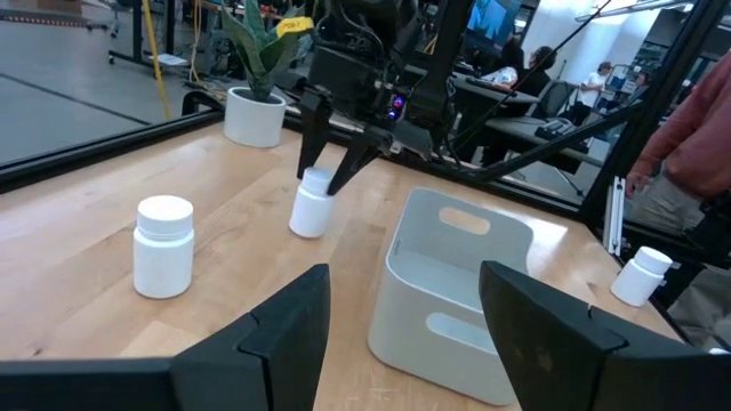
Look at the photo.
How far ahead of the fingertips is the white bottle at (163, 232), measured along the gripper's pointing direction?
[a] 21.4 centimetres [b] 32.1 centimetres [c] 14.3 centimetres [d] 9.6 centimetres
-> c
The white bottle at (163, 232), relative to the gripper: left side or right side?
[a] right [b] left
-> b
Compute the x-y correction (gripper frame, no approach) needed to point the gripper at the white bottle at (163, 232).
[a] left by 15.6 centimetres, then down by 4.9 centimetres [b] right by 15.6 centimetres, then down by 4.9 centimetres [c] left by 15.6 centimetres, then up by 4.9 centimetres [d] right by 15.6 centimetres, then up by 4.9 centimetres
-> a
